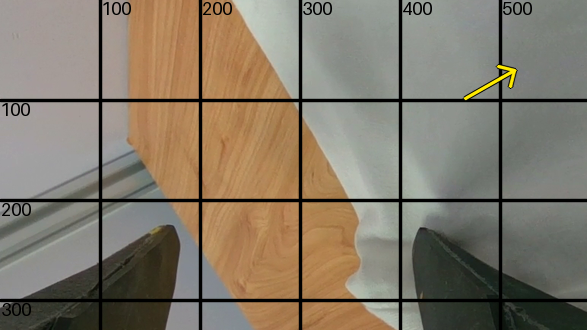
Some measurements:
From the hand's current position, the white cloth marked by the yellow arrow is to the right.
